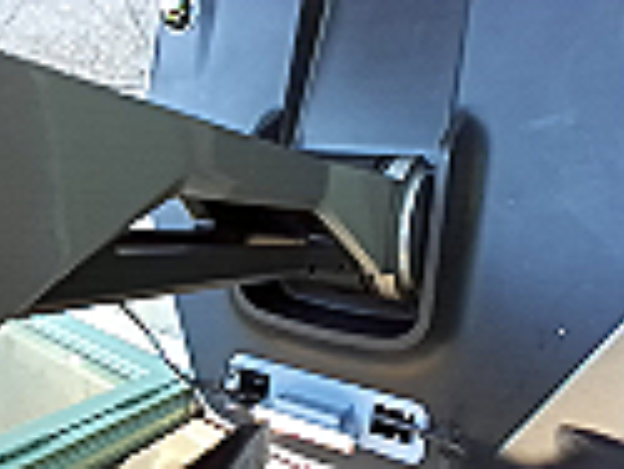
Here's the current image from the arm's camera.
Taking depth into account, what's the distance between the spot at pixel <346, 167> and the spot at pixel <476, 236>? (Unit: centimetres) 15.3 cm.
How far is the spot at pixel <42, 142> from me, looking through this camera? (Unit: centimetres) 13.3 cm.
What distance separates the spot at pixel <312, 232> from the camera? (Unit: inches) 11.9 in.
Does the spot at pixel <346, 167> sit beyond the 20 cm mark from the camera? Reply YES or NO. YES.
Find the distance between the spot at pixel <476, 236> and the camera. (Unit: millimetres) 372 mm.
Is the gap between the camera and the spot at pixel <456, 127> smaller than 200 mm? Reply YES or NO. NO.
